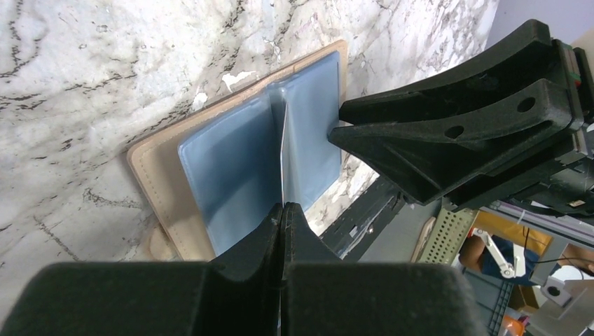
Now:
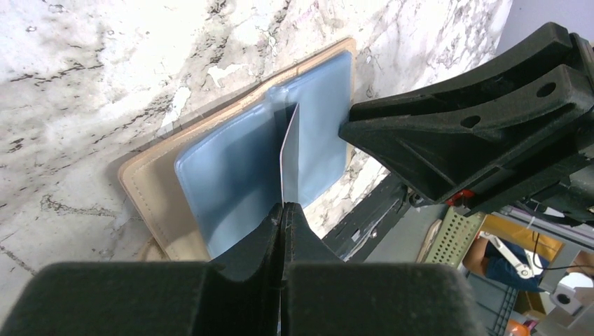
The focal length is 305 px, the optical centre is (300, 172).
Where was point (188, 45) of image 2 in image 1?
[205, 55]
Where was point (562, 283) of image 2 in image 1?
[553, 276]
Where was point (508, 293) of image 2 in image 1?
[503, 290]
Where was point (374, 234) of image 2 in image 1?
[370, 230]
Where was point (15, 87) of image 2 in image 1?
[68, 95]
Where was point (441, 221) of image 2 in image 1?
[435, 219]
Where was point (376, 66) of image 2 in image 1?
[370, 70]
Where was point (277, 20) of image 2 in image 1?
[281, 31]
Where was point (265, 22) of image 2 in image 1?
[271, 33]
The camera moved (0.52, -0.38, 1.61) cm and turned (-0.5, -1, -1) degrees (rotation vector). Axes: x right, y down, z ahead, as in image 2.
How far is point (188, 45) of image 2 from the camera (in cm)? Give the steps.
Same point in image 1: (205, 55)
Lens distortion: small
Corrected for the turn = (205, 55) rotated by (0.5, 1, 1) degrees = (213, 51)
Disparity in x = 213 - 188 = 25 px
Pixels from centre = 213 - 300 = -87 px
Depth = (focal length · move right - pixels from centre · move ahead) / disparity = (305 · 0.52 - (-87) · 1.61) / 25 = (158.6 - (-140.07)) / 25 = 298.67 / 25 = 11.9 cm
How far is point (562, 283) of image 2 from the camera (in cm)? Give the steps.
Same point in image 1: (553, 276)
Lens distortion: small
Corrected for the turn = (553, 276) rotated by (0.5, 1, 1) degrees = (559, 279)
Disparity in y = 279 - 283 = -4 px, too small to triangulate
Depth ≈ 73.4 cm
